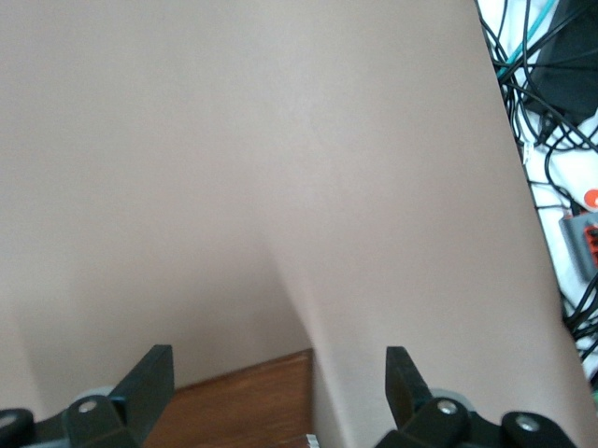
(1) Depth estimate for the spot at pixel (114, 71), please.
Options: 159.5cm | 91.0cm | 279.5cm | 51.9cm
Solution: 51.9cm
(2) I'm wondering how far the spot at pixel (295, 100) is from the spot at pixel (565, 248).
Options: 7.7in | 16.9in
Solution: 16.9in
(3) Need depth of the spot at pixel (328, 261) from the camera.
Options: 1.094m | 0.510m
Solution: 0.510m
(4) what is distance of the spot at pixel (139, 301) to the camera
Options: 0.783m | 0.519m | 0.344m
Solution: 0.519m
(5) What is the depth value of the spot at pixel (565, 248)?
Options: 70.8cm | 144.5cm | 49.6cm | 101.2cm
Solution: 49.6cm
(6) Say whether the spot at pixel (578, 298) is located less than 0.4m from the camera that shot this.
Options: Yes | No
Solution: No
